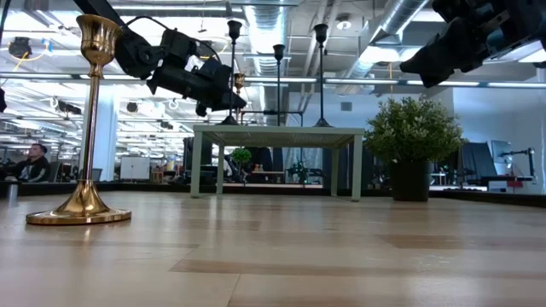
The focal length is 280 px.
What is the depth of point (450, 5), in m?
0.37
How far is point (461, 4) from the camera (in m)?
0.36
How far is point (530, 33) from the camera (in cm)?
27.4
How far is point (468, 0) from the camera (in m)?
0.34
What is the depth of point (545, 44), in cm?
37.9
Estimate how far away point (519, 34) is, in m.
0.28
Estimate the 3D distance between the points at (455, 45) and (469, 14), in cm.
4.9
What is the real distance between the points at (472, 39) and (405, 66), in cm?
7.5
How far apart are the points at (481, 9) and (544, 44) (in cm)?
12.7
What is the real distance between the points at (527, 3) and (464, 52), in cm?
7.3
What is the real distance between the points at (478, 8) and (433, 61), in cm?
8.4
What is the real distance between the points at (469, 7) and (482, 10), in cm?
1.7
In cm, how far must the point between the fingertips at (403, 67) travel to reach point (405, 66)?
0.4
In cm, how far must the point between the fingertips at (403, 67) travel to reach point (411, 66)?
0.9
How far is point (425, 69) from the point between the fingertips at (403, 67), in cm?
2.5
